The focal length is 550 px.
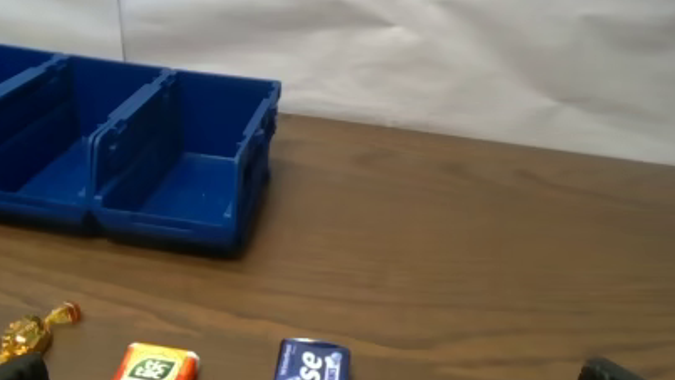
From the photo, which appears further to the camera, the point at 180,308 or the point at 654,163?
the point at 654,163

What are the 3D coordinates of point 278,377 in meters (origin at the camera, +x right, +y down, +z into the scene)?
(-0.029, 0.094, 0.273)

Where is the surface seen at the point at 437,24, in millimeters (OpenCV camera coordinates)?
(101, -168, 560)

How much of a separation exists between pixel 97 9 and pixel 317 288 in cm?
41.3

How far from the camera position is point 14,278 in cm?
34.5

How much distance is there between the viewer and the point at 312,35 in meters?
0.58

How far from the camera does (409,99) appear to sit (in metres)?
0.60

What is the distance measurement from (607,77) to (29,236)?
0.55 meters

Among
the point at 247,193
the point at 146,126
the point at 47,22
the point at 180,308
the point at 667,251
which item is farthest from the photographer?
the point at 47,22

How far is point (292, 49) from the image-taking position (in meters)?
0.58

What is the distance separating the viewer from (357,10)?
0.56 metres

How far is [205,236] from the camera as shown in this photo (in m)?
0.36

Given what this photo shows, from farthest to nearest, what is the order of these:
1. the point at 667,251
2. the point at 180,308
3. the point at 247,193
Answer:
1. the point at 667,251
2. the point at 247,193
3. the point at 180,308

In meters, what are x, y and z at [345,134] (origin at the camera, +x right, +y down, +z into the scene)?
(0.008, -0.060, 0.597)

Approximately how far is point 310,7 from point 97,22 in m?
0.23

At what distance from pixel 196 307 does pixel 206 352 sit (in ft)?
0.12

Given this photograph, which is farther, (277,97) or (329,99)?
(329,99)

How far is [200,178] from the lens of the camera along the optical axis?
47.4cm

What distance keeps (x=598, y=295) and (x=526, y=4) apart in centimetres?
29.4

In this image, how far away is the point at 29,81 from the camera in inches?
16.51

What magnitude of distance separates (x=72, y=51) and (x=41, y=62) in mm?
133

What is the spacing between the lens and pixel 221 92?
0.48 meters

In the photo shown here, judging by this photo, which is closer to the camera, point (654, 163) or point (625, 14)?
point (625, 14)
